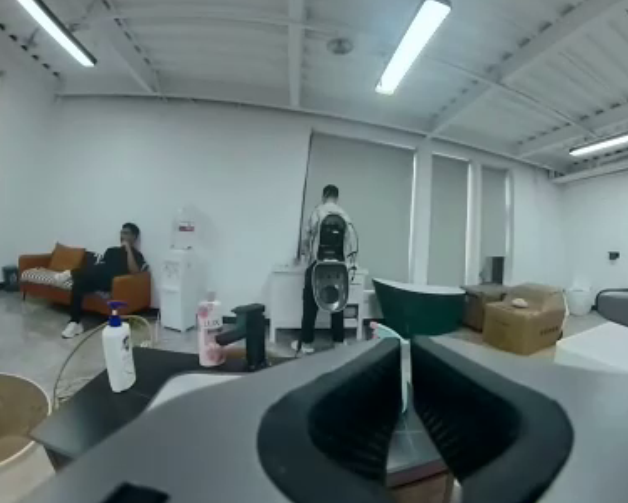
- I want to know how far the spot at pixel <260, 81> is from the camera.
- Its depth is about 268.1 centimetres.
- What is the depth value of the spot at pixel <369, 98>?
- Its depth is about 267.2 centimetres.
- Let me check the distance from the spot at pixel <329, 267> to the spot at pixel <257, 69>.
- ~226.2 centimetres
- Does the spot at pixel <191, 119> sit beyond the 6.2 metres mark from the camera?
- no
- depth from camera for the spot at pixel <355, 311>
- Somewhere near 279.5 centimetres.
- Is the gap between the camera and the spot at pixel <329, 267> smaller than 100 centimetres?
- no
